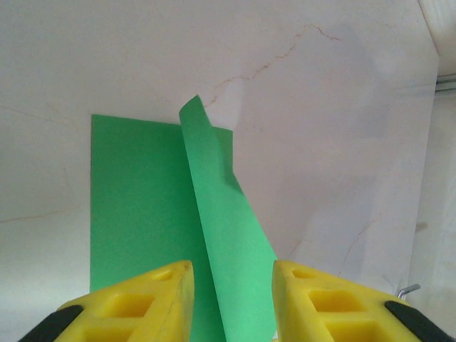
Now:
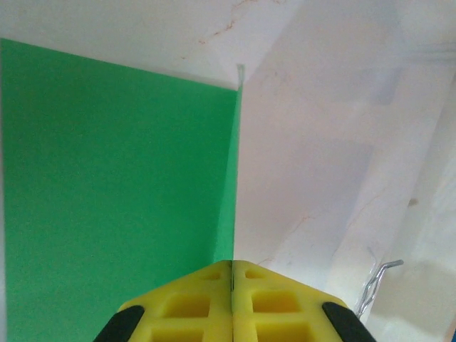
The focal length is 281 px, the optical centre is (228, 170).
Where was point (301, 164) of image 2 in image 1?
[288, 194]
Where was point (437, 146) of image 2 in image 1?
[434, 170]
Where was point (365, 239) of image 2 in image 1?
[372, 262]
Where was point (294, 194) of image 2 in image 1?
[286, 219]
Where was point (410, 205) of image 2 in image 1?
[418, 230]
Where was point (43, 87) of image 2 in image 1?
[98, 154]
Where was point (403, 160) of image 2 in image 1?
[396, 185]
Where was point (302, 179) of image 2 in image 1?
[291, 207]
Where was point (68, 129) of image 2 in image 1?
[112, 178]
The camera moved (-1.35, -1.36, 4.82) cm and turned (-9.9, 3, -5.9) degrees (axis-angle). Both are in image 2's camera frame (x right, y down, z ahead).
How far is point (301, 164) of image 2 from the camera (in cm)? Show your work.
In image 1: (288, 194)
Lens distortion: small
Without the rotation = (288, 194) rotated by (9.9, -3, 5.9) degrees = (272, 151)
Parallax in x = 272 - 301 = -29 px
Pixels from centre = 272 - 228 = 44 px
Depth = (focal length * move right - pixels from centre * move ahead) / parallax = (281 * (-1.35) - 44 * 4.82) / (-29) = (-379.35 - 212.08) / (-29) = -591.43 / (-29) = 20.4 cm
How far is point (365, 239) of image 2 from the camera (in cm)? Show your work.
In image 1: (372, 262)
Lens distortion: small
Without the rotation = (372, 262) rotated by (9.9, -3, 5.9) degrees = (341, 222)
Parallax in x = 341 - 365 = -24 px
Pixels from centre = 341 - 228 = 113 px
Depth = (focal length * move right - pixels from centre * move ahead) / parallax = (281 * (-1.35) - 113 * 4.82) / (-24) = (-379.35 - 544.66) / (-24) = -924.01 / (-24) = 38.5 cm
